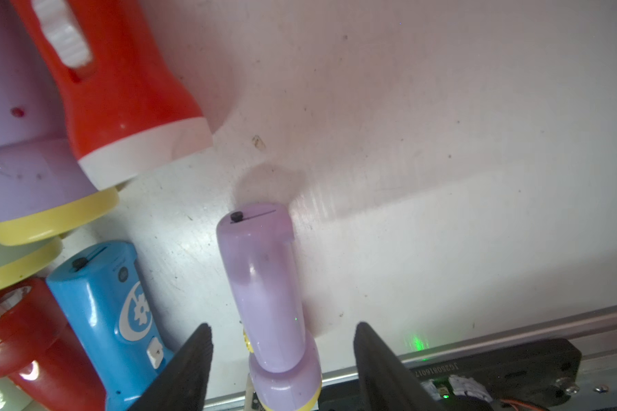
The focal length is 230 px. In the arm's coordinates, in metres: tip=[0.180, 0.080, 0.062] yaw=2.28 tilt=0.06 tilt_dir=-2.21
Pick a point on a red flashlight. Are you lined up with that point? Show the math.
Red flashlight: pixel (22, 343)
Where the gripper would land: (285, 297)
Gap right in the picture ≈ -0.150 m
Gap up in the picture ≈ -0.037 m
Picture right, in the arm's axes = (cos(yaw), sin(yaw)) = (cos(2.28), sin(2.28)) = (-0.651, 0.759)
Picture up, in the arm's axes = (-sin(yaw), cos(yaw)) = (-0.759, -0.651)
Move = gap right · picture right + gap up · picture up = -0.150 · (-0.651, 0.759) + (-0.037) · (-0.759, -0.651) = (0.126, -0.090) m
New position = tip + move = (0.180, 0.080) + (0.126, -0.090) = (0.306, -0.010) m
Length of the move = √(0.126² + (-0.090)²) = 0.155 m
Lined up (within 0.02 m)? 0.155 ≥ 0.02, so no
